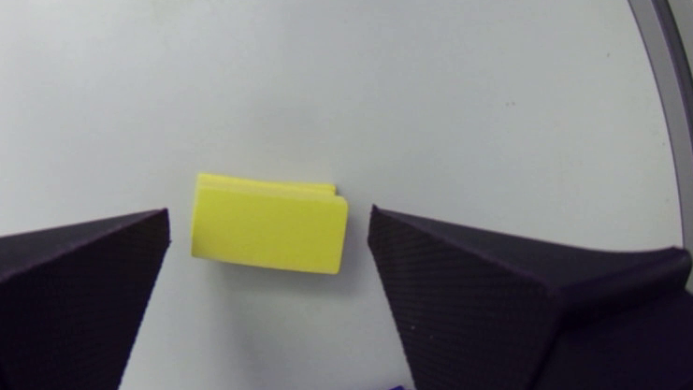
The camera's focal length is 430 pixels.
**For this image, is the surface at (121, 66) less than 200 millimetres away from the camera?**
yep

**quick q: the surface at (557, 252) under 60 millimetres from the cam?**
nope

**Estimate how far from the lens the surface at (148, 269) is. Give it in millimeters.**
approx. 104 millimetres

